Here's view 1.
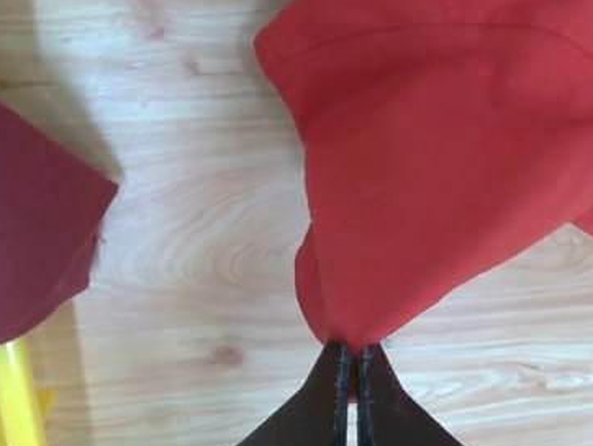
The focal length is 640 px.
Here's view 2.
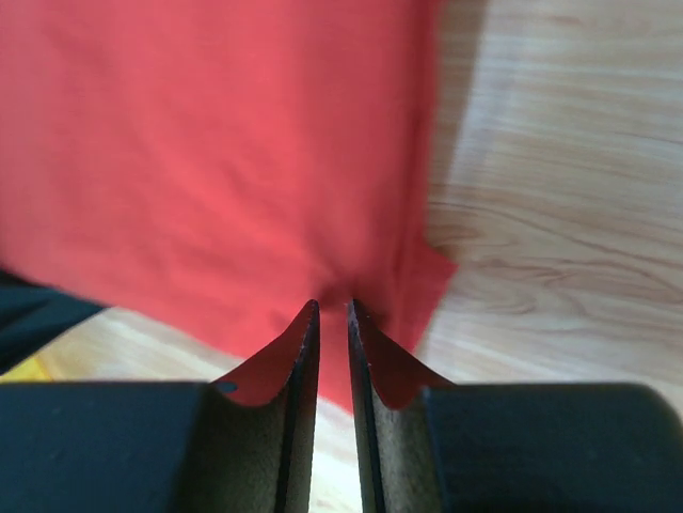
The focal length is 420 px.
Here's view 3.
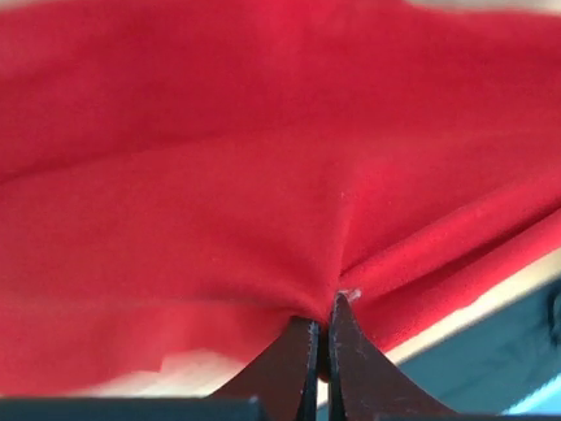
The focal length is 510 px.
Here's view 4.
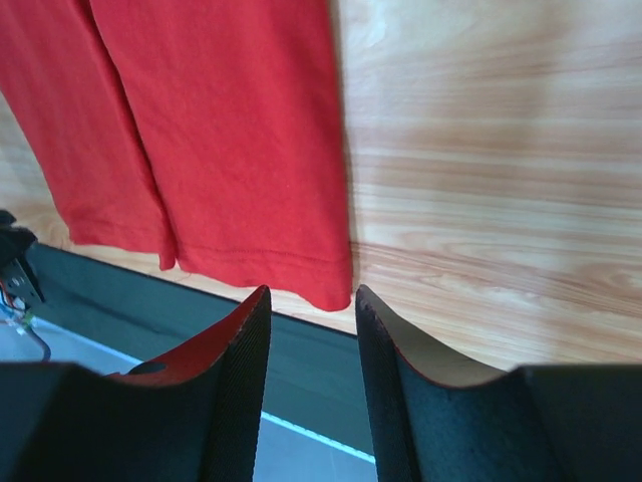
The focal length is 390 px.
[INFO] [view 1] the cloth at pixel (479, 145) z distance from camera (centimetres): 24.3
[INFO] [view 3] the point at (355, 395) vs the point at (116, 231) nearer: point at (355, 395)
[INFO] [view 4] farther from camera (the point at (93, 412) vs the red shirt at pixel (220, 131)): red shirt at pixel (220, 131)
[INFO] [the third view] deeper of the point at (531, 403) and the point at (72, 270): point at (531, 403)
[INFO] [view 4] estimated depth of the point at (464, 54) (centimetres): 13.5
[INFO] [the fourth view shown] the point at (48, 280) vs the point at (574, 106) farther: point at (48, 280)
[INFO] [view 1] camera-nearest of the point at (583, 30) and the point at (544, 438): point at (583, 30)
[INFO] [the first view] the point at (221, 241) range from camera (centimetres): 31.1
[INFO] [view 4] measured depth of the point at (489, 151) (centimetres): 14.9
